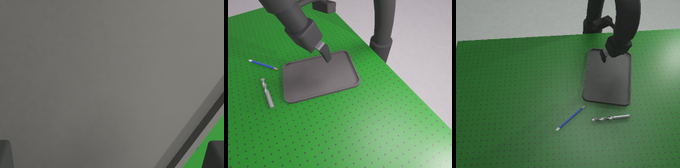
**Quick check: how far is the tray at 70,78 from pixel 58,81?**
0.008 m

**Depth reading at the tray at 70,78?**
0.205 m

**Using depth, how far is pixel 169,29 from pixel 120,64?**
0.038 m

**What depth would a depth sensor at the camera report for pixel 58,81?**
0.204 m

**I need to know: is pixel 213,7 over 0.08 m from the camera? (Y/N)**
Y

**camera to pixel 204,58 distance pls**
0.217 m

